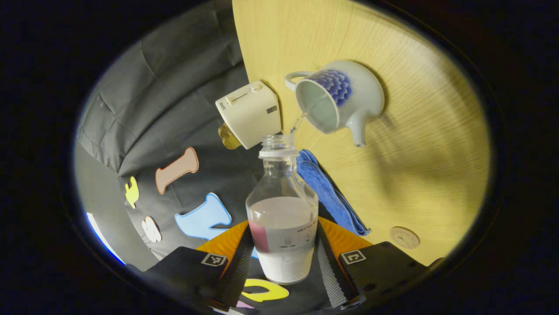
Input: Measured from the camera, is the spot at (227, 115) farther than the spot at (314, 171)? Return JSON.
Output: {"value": false}
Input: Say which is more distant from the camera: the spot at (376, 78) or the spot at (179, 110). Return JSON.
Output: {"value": "spot at (179, 110)"}
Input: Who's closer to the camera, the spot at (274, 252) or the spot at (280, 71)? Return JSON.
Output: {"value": "spot at (274, 252)"}
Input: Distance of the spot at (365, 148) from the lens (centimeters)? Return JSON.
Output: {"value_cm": 19.5}
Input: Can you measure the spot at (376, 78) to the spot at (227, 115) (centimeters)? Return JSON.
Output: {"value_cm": 33.4}
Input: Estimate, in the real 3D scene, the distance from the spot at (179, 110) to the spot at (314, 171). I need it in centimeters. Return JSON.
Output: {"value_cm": 72.7}
